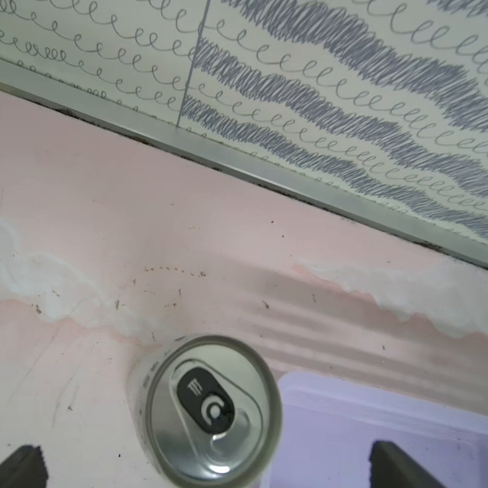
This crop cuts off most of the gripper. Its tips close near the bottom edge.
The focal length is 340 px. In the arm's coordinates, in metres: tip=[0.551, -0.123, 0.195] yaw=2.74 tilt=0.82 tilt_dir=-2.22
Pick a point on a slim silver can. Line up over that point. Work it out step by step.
Slim silver can: pixel (204, 395)
Where the gripper would land: (184, 447)
Gap right in the picture ≈ 0.007 m
Gap up in the picture ≈ 0.016 m
Picture right, in the arm's axes = (cos(yaw), sin(yaw)) = (cos(2.74), sin(2.74)) = (-0.920, 0.391)
Picture up, in the arm's axes = (-sin(yaw), cos(yaw)) = (-0.391, -0.920)
Move = gap right · picture right + gap up · picture up = 0.007 · (-0.920, 0.391) + 0.016 · (-0.391, -0.920) = (-0.013, -0.012) m
Goal = tip + move = (0.551, -0.123) + (-0.013, -0.012) = (0.538, -0.135) m
Distance to move = √((-0.013)² + (-0.012)²) = 0.018 m
Lined up to begin with (within 0.02 m)? 0.018 < 0.02, so yes
